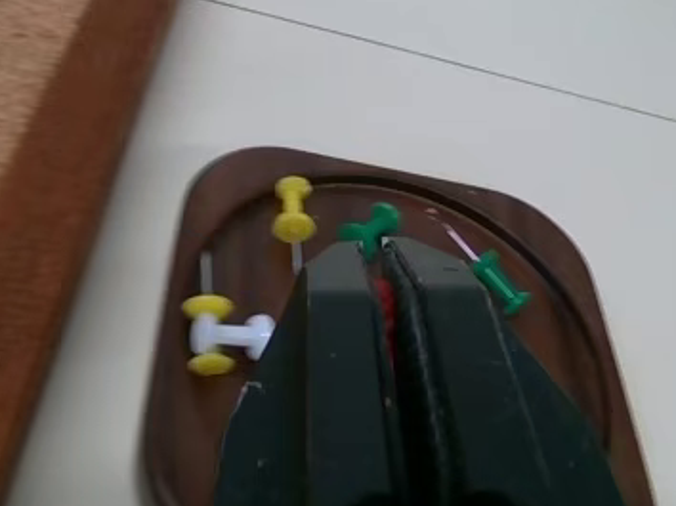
Q1. Tell me if the spot at column 102, row 104 is beyond 6.3 cm from the camera.
a) Yes b) No
A1. a

Q2. Tell me if the spot at column 62, row 386 is beyond 6 cm from the camera.
a) No b) Yes
A2. b

Q3. Tell me if the spot at column 277, row 201 is beyond 10 cm from the camera.
a) Yes b) No
A3. a

Q4. Tell me if the spot at column 646, row 491 is beyond 6.2 cm from the camera.
a) No b) Yes
A4. b

Q5. Tell me if the spot at column 285, row 350 is beyond 10 cm from the camera.
a) No b) Yes
A5. a

Q6. Tell me if the spot at column 197, row 142 is beyond 40 cm from the camera.
a) No b) Yes
A6. a

